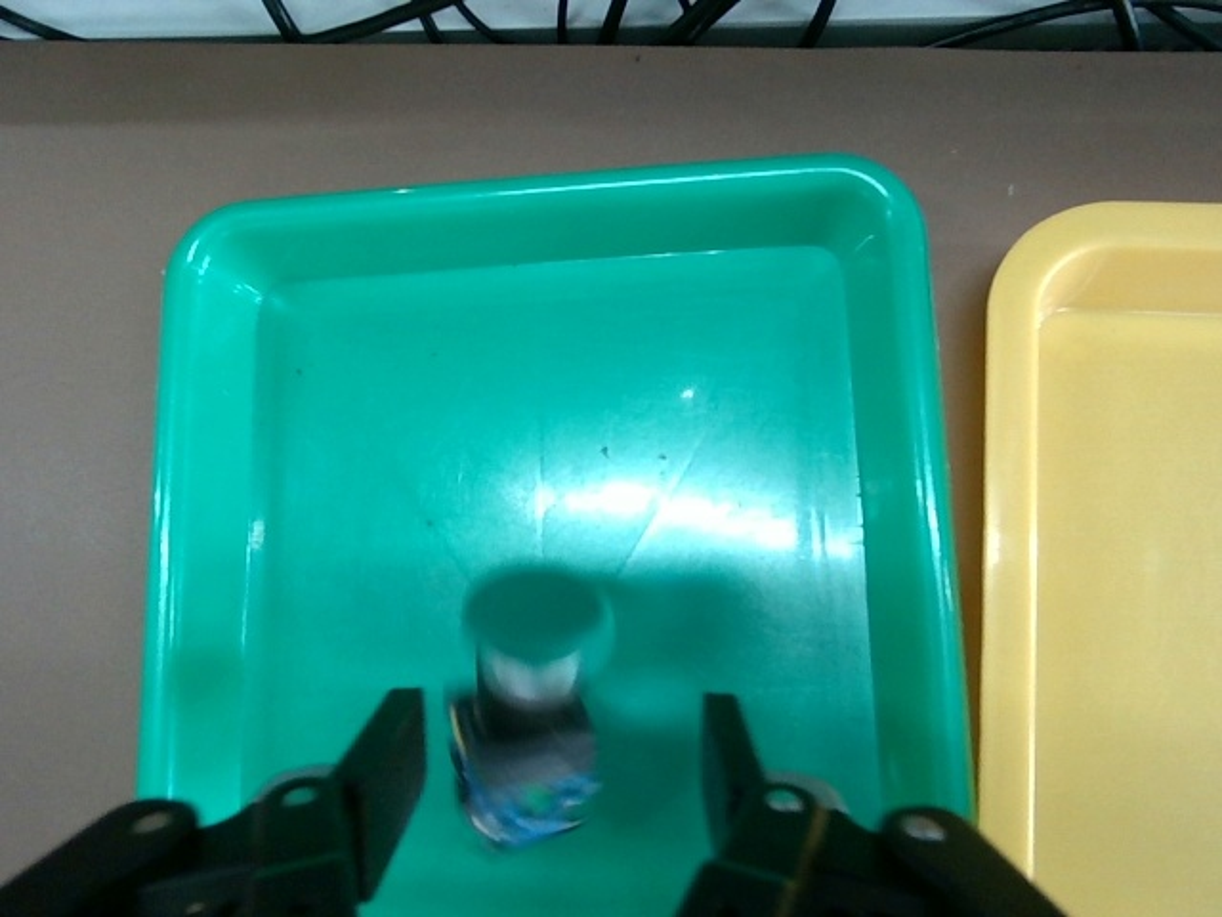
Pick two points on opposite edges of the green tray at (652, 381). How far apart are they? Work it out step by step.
True span ~ 24.7 cm
Edges: (152, 582), (949, 518)
Span in pixels = sqrt((949 - 152)**2 + (582 - 518)**2) = 800 px
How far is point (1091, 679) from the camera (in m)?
0.228
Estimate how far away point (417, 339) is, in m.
0.264
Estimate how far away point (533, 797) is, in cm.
18.1
